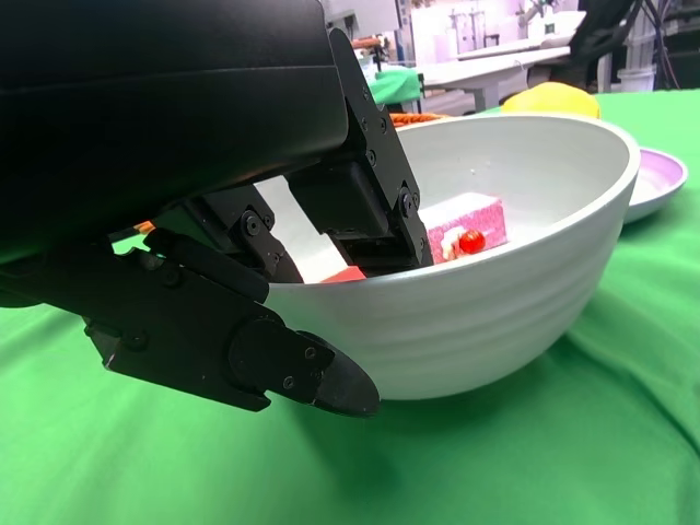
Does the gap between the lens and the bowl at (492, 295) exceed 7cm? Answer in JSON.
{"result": true}
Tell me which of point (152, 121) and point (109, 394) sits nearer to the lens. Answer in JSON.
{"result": "point (152, 121)"}
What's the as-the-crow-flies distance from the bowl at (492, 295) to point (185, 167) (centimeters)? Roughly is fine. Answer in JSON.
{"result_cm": 10}
